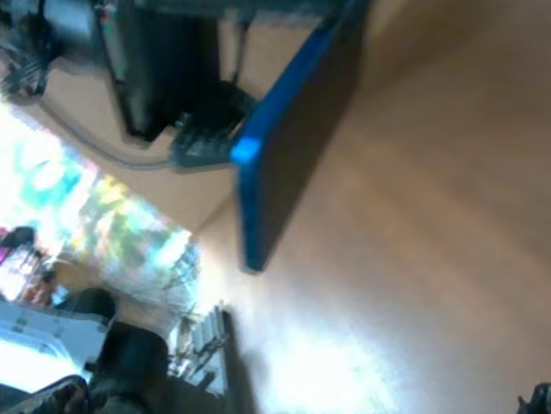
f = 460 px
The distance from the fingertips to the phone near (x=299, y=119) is 0.118 m.
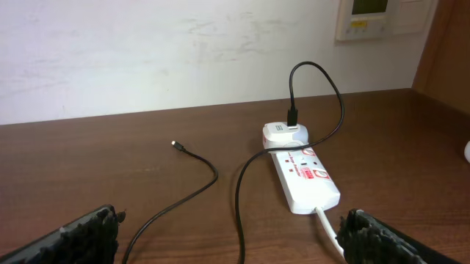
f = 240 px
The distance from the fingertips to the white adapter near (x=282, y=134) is 0.284 m.
